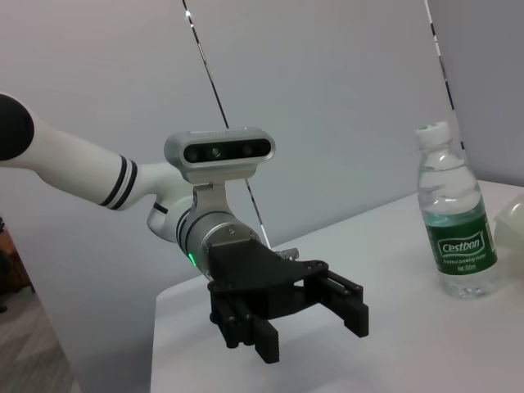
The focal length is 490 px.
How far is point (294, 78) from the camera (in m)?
0.866
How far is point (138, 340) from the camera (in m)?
0.899
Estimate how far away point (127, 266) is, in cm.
87.6
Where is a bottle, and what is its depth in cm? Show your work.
Location: (450, 196)
Edges: (429, 125), (477, 296)
Apparent size = √((477 − 429)² + (296 − 125)²) = 178 px
Physical size ≈ 18.0 cm
Distance from the camera = focal length × physical size ÷ apparent size = 490 × 18.0 ÷ 178 = 49.6 cm
